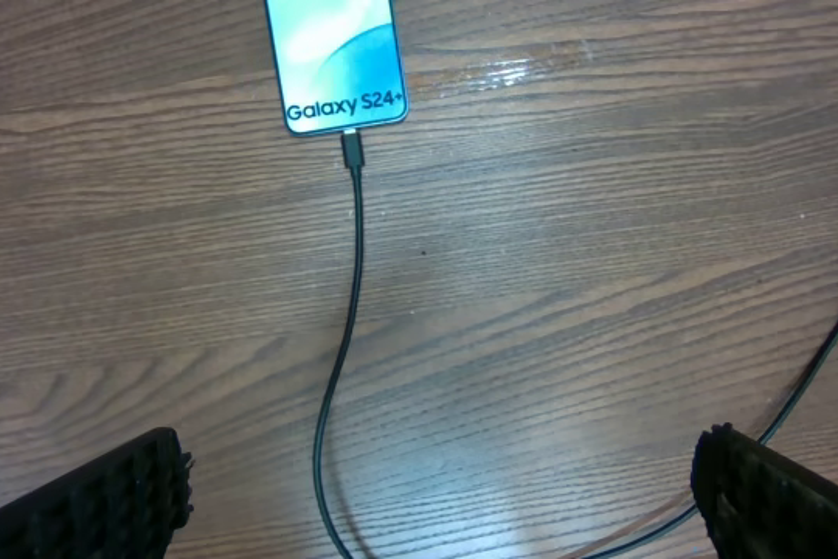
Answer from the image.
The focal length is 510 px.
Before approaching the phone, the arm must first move 5.7 centimeters to the left and 6.8 centimeters up.
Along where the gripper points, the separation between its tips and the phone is 26.0 centimeters.
